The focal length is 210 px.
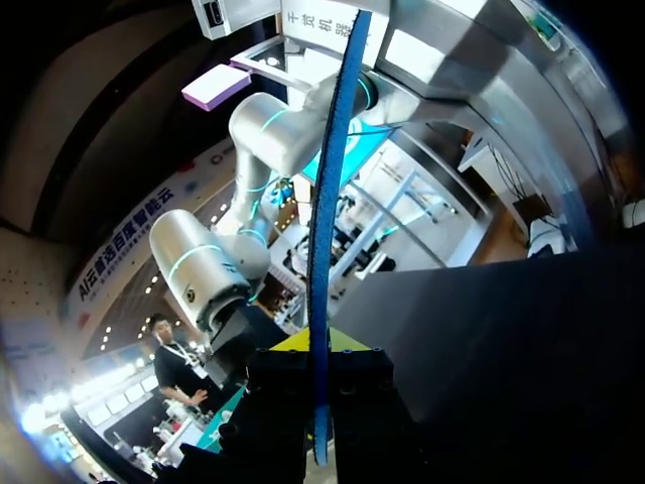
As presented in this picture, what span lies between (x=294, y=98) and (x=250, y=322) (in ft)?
12.71

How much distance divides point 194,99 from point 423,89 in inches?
97.29

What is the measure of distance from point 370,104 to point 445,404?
0.59 metres

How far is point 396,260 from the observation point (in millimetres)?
3162

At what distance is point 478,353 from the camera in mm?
193

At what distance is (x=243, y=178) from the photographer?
474 mm

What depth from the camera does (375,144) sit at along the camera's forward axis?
148.1 cm

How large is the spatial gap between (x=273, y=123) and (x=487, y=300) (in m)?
0.46

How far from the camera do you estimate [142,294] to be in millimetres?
4759

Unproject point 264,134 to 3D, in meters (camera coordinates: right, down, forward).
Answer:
(-0.104, -0.206, 0.344)

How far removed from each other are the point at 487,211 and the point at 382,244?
116.92 inches

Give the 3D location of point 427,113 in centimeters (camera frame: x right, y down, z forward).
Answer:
(24.6, -30.8, 37.7)

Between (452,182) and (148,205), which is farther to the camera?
(148,205)

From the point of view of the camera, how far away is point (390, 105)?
1.322ft

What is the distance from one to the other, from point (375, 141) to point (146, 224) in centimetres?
716.0

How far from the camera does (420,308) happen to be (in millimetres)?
413

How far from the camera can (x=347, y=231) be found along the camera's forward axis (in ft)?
10.98

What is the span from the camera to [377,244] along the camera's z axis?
454.5 centimetres

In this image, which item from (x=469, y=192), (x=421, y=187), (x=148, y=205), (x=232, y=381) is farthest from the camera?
(x=148, y=205)

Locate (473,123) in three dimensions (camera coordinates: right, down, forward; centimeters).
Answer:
(39.3, -31.9, 37.7)

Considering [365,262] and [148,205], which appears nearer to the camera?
[365,262]

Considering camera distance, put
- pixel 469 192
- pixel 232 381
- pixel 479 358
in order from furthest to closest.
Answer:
pixel 469 192
pixel 479 358
pixel 232 381

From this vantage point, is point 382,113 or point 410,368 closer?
point 410,368
